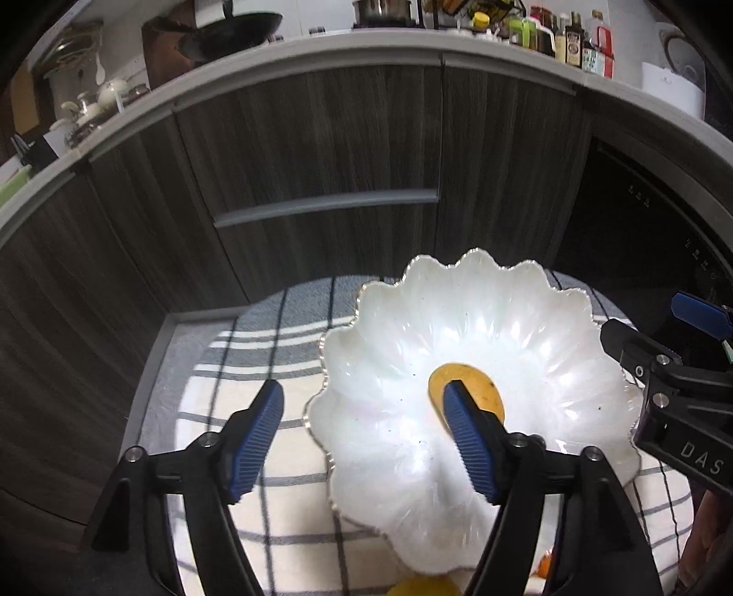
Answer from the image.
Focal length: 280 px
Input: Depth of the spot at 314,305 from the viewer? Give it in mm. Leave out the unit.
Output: 343
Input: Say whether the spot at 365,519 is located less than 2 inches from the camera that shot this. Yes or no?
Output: No
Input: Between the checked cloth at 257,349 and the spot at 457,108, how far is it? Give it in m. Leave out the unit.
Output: 0.620
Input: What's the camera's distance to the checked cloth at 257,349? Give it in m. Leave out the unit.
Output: 0.303
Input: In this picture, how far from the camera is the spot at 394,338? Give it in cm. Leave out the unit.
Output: 26.3
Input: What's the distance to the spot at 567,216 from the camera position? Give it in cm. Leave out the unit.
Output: 63.0
